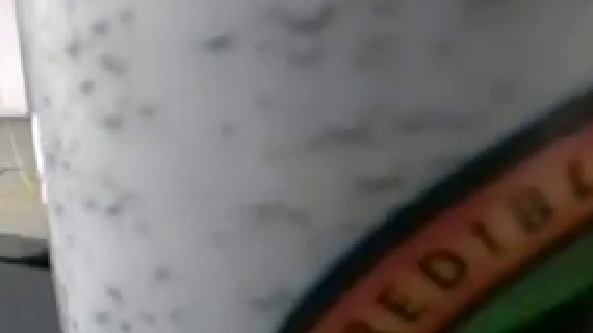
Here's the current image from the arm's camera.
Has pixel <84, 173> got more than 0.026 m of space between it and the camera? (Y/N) Y
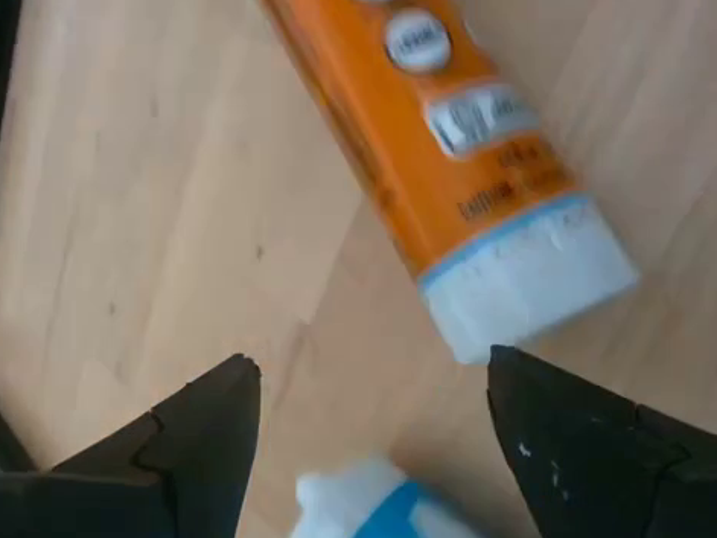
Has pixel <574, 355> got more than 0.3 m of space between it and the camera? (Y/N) N
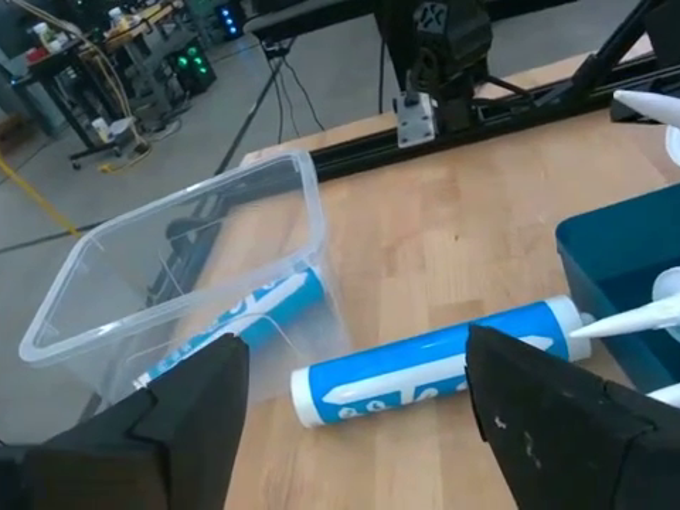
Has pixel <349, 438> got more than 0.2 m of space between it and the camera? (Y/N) Y
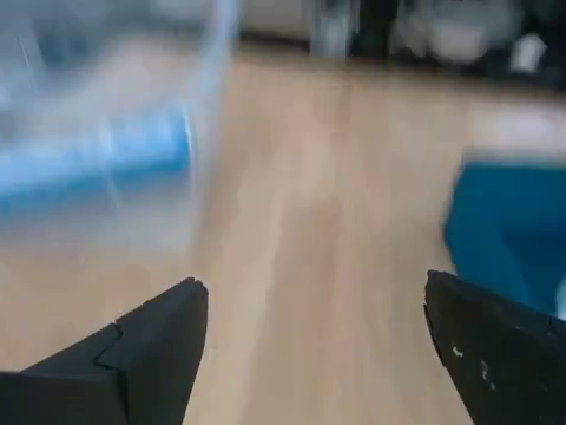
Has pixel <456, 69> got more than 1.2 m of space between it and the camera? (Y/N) N
